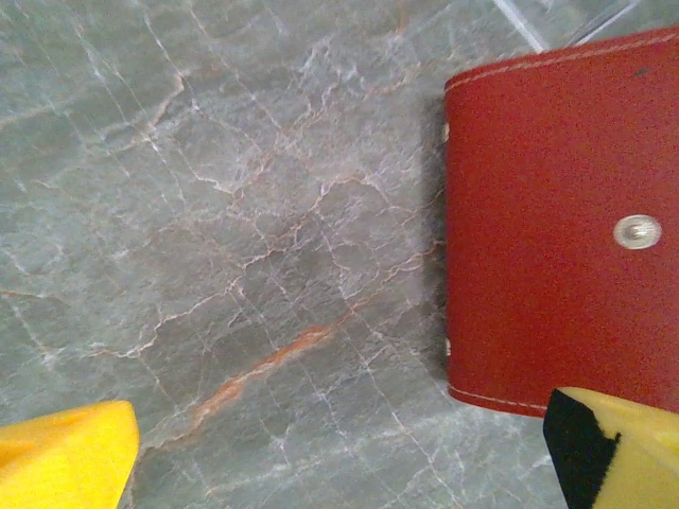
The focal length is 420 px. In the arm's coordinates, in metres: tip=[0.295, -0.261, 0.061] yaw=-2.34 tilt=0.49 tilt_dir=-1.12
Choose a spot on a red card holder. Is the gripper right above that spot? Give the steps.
Red card holder: at (562, 154)
Where the gripper would land: (314, 357)
Gap right in the image ≈ 0.066 m
Gap up in the image ≈ 0.063 m
Image right, in the arm's axes = (cos(yaw), sin(yaw)) = (cos(-2.34), sin(-2.34)) = (-0.696, -0.718)
Image up, in the arm's axes = (-sin(yaw), cos(yaw)) = (0.718, -0.696)
Move = gap right × image right + gap up × image up = 0.066 × (-0.696, -0.718) + 0.063 × (0.718, -0.696) = (-0.001, -0.091) m
New position = tip + move = (0.295, -0.261) + (-0.001, -0.091) = (0.294, -0.352) m
Length of the move = √((-0.001)² + (-0.091)²) = 0.091 m
Lined up (within 0.02 m)? 0.091 ≥ 0.02, so no
